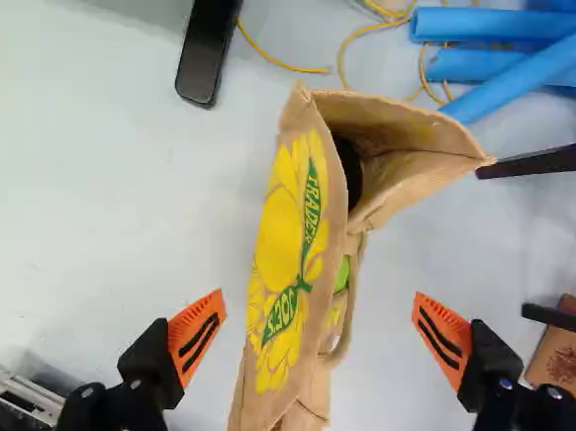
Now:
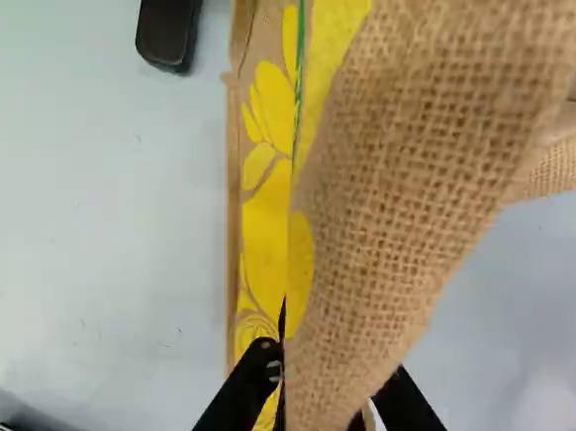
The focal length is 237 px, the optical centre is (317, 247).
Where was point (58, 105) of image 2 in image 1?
[108, 123]
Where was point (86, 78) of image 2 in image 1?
[132, 105]
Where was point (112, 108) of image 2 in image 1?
[151, 129]
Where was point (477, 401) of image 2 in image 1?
[428, 378]
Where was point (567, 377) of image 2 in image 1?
hidden
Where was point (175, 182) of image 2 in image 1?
[196, 188]
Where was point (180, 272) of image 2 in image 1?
[194, 258]
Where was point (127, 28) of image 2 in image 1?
[166, 70]
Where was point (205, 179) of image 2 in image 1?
[219, 187]
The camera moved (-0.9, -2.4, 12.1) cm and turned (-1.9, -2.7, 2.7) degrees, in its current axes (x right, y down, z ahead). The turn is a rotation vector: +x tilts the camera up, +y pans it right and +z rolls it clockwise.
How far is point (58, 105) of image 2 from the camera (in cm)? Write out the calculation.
In image 1: (108, 123)
Lens distortion: too large to triangulate
Depth by eye ~ 33.0 cm
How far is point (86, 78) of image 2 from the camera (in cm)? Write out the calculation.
In image 1: (132, 105)
Lens distortion: too large to triangulate
Depth by eye ~ 33.0 cm
